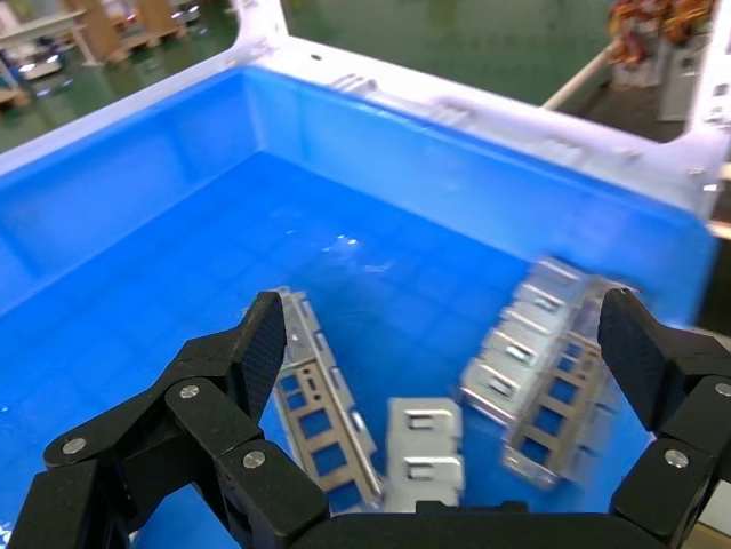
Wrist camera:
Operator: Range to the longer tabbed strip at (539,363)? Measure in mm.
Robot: 273 millimetres.
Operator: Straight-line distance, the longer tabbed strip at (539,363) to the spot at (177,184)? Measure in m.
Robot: 0.320 metres.
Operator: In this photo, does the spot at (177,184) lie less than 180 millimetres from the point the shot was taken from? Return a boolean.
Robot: False
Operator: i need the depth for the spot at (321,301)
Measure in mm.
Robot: 340 millimetres.
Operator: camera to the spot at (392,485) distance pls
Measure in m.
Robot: 0.233 metres.
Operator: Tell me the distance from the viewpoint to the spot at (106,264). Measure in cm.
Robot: 38.1 centimetres.
